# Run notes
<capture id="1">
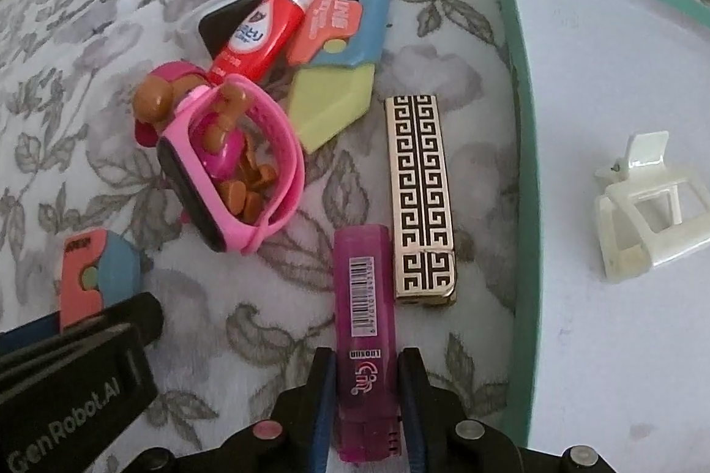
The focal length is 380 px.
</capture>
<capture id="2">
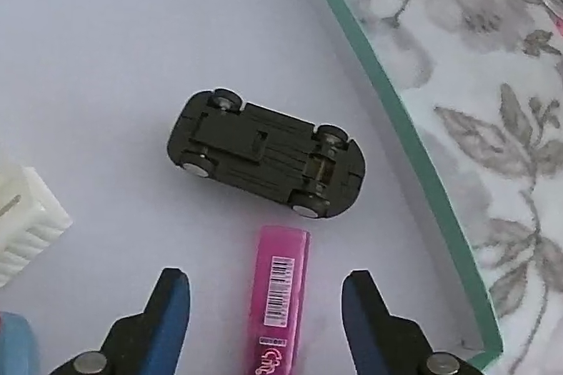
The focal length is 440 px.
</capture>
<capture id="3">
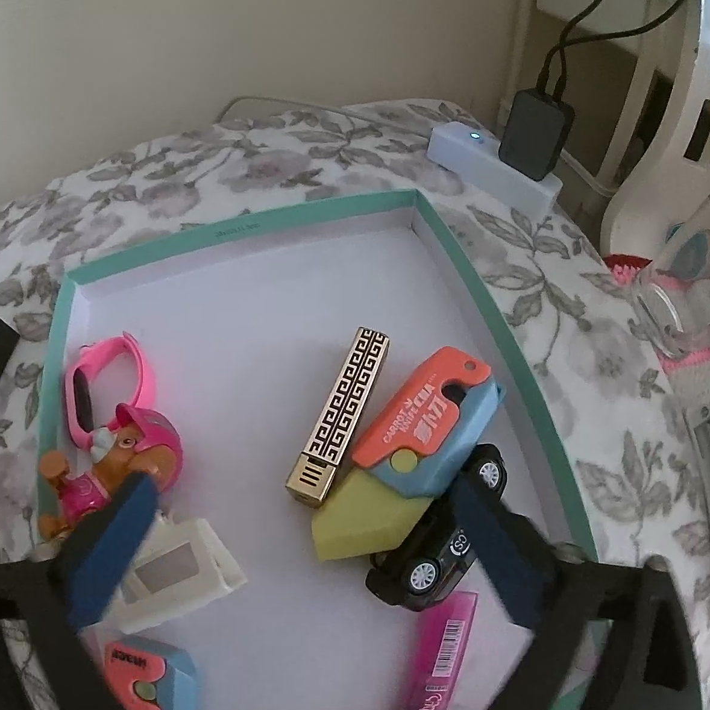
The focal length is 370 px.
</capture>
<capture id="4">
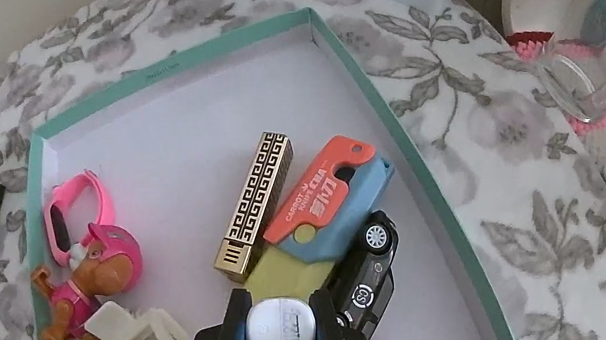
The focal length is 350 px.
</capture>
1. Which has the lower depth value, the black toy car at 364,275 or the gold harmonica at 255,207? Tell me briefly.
The black toy car.
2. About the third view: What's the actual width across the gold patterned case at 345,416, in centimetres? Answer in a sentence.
It's about 1.5 centimetres across.
